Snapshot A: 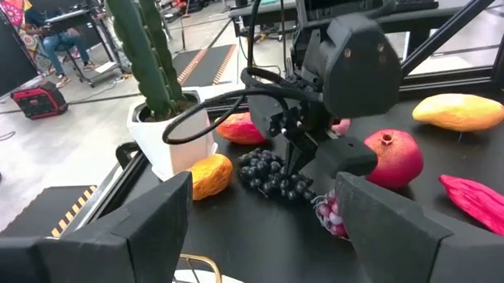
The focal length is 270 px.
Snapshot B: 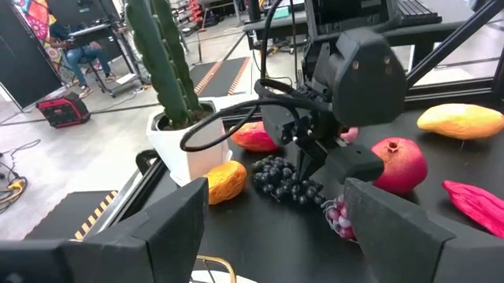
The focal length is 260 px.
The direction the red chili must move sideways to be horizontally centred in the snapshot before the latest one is left.
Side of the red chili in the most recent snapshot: right.
